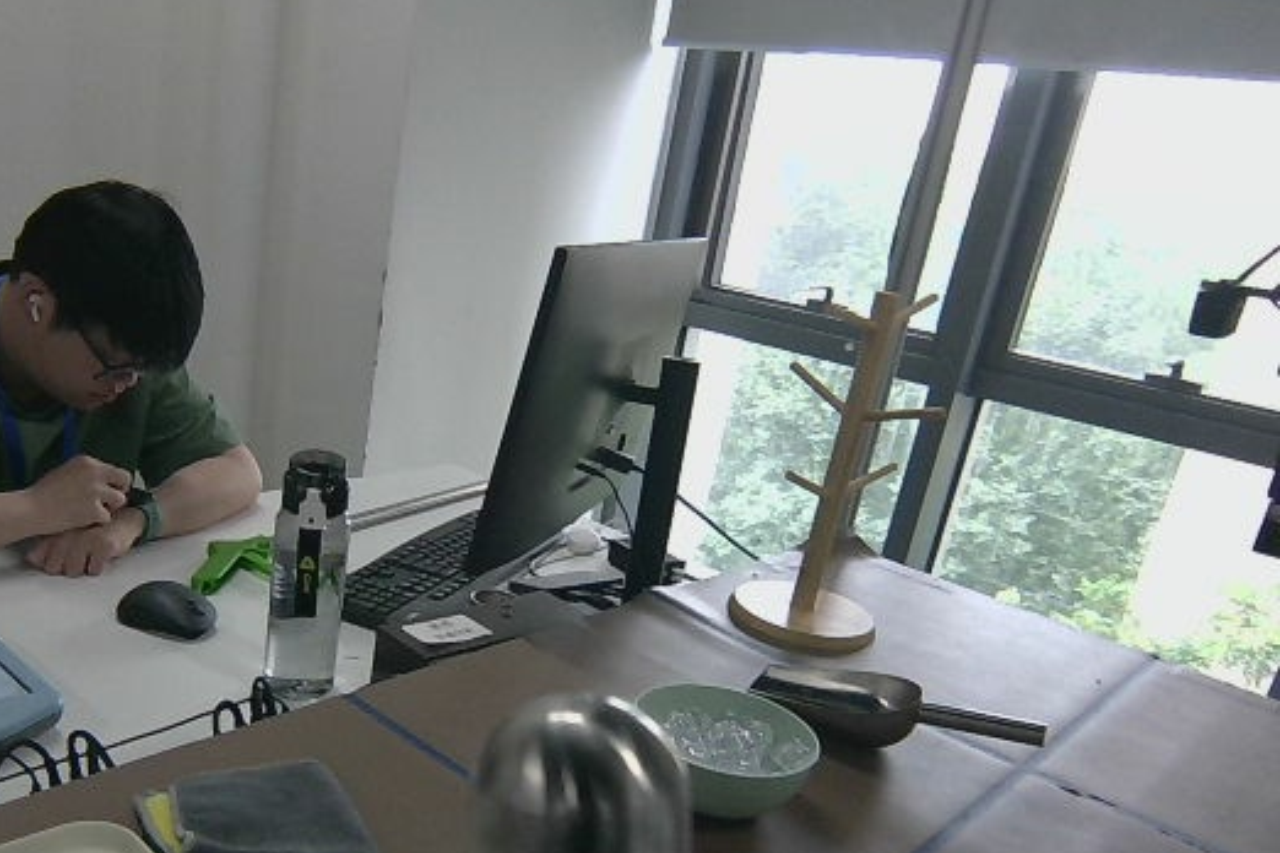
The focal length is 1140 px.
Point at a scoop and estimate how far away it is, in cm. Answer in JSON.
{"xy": [874, 709], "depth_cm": 92.3}
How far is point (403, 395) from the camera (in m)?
2.64
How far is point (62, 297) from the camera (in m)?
1.34
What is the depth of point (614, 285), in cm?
113.1
